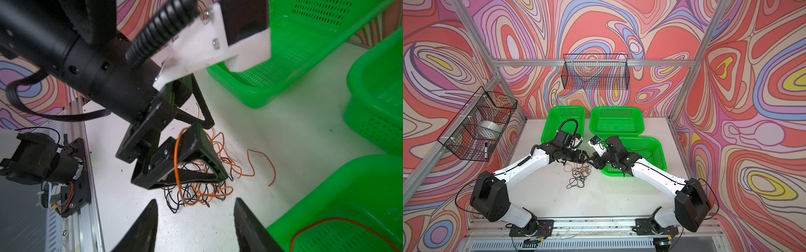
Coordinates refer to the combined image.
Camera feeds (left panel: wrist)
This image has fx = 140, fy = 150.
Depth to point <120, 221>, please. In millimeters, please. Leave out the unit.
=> 294
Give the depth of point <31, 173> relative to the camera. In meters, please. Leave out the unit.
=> 0.269
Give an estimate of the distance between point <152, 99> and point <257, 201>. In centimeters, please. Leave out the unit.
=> 24.4
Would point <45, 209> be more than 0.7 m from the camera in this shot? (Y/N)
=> N.
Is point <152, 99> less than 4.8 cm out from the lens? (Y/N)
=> N.
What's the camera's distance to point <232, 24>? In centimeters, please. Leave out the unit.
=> 8.9
